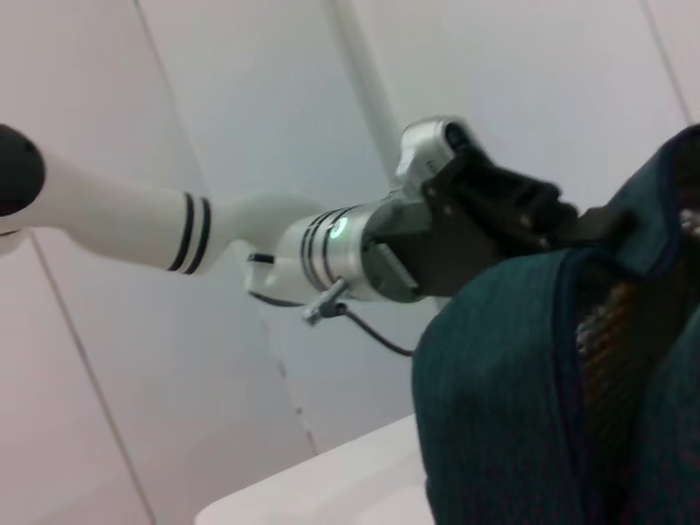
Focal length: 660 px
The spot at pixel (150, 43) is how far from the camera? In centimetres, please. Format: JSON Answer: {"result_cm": 143.5}
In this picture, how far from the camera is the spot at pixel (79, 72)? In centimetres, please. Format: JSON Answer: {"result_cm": 141.2}
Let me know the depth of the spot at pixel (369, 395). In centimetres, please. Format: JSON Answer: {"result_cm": 151.5}
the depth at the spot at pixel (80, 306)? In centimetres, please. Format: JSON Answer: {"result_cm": 143.8}
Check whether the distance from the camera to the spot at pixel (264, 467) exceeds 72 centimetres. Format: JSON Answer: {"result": true}
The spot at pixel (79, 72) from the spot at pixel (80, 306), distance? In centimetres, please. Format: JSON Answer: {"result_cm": 49.7}
